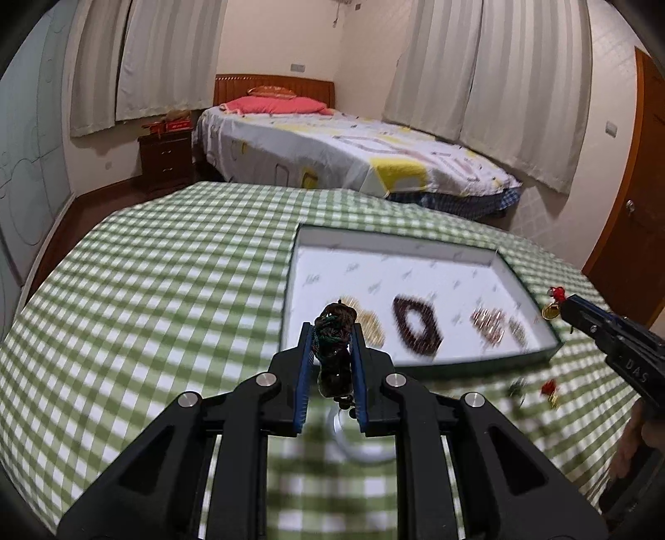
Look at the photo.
Operator: Which is farther away in this picture, pixel (x=418, y=405) or pixel (x=349, y=483)?
Robot: pixel (x=349, y=483)
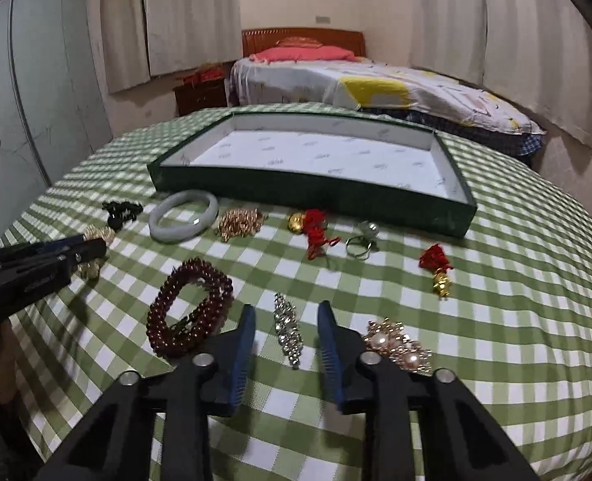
Operator: Which is farther away in this picture, pixel (x=458, y=323) or pixel (x=315, y=254)?
Robot: pixel (x=315, y=254)
